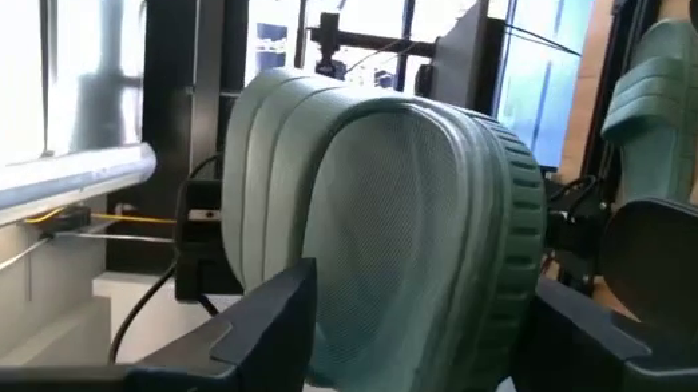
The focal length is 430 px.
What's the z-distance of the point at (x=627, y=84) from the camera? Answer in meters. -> 0.517 meters
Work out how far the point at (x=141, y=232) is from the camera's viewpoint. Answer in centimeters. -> 323.4 centimeters
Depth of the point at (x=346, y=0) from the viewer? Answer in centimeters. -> 315.2 centimeters
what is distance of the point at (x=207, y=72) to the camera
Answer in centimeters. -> 301.7 centimeters
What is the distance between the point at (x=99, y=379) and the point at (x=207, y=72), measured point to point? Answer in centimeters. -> 324.3 centimeters
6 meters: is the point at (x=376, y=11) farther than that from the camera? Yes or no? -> No
